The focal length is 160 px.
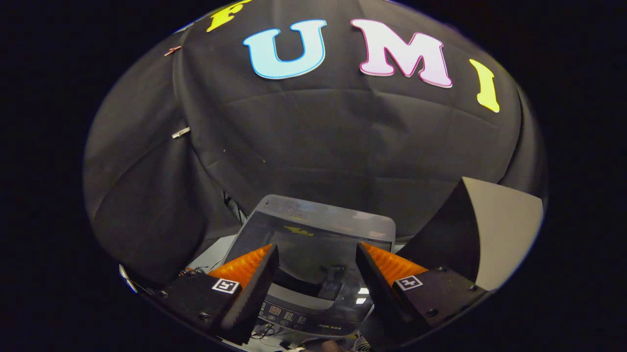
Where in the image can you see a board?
(504, 230)

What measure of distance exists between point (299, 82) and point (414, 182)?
653 millimetres

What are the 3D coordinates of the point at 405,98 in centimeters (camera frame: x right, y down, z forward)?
(29.9, -33.1, 41.2)

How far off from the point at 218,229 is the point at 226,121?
0.992 meters

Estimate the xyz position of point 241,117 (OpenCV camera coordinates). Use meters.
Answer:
(-0.333, -0.332, 0.595)

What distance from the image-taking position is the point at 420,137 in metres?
0.487

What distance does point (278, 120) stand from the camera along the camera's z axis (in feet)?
1.906

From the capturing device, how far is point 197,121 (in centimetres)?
62.4

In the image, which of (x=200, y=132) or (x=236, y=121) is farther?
(x=200, y=132)

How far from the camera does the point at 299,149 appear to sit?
65.3cm

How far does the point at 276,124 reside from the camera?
59.8cm

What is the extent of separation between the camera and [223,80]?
18.52 inches

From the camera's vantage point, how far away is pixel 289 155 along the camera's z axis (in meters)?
0.683

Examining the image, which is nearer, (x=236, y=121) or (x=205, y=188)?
(x=236, y=121)

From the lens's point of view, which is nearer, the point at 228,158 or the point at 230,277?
the point at 230,277

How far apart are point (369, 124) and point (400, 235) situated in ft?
2.663

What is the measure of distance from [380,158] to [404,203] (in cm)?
31.3

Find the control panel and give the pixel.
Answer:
(299, 318)

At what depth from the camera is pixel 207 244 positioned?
3.373 ft
